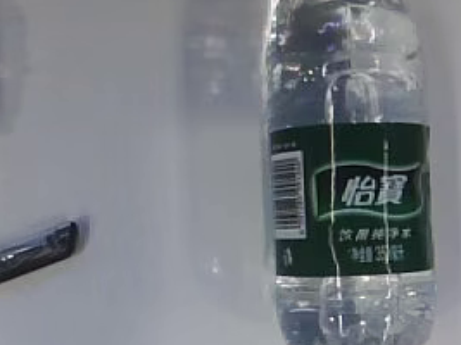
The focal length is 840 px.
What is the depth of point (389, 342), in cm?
30.1
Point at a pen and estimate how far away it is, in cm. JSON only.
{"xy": [0, 266], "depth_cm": 33.8}
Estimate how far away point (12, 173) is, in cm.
34.4
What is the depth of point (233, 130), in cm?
35.0
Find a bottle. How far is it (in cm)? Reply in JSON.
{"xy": [342, 62], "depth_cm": 29.8}
